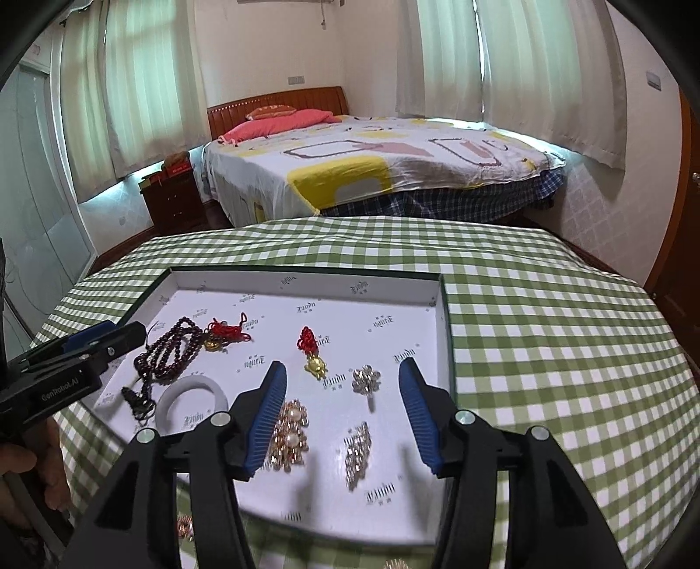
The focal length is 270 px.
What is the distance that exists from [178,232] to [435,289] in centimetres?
220.1

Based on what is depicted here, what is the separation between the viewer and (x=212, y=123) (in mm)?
1739

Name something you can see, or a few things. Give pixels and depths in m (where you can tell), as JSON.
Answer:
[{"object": "silver brooch", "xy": [366, 380], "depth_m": 0.194}, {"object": "white tray", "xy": [437, 302]}]

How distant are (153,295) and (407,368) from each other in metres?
0.313

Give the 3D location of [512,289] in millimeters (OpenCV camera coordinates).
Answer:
(190, -13, 254)

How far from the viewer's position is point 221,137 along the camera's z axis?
5.561ft

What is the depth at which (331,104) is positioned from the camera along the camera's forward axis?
2181mm

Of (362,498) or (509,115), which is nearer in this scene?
(362,498)

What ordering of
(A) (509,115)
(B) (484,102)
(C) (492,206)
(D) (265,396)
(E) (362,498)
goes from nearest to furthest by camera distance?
(D) (265,396), (E) (362,498), (C) (492,206), (A) (509,115), (B) (484,102)

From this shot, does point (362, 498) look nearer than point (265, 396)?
No

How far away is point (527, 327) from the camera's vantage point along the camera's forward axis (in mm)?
214

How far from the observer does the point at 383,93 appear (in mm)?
1790

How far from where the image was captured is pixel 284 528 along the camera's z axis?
4.59 inches

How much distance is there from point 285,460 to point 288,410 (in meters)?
0.035

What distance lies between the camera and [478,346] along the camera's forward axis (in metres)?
0.207

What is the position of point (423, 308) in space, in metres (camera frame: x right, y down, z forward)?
(0.078, 0.007, 0.245)

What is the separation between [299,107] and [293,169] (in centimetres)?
226.8

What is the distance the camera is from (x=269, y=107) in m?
1.679
